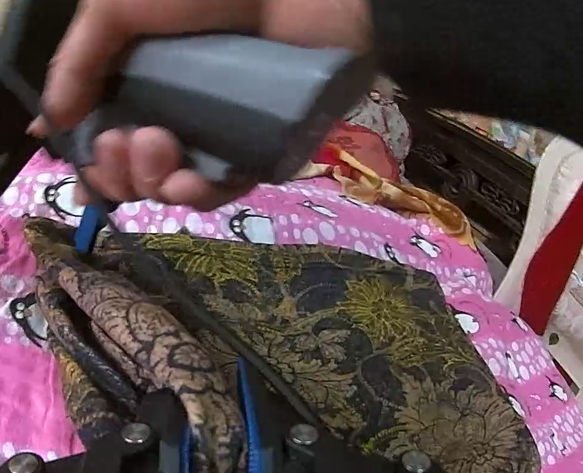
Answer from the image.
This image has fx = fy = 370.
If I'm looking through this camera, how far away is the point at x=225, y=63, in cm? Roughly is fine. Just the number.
8
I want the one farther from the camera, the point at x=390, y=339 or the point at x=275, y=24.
point at x=390, y=339
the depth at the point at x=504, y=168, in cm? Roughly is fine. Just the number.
113
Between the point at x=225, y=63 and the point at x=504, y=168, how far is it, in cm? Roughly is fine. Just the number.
132
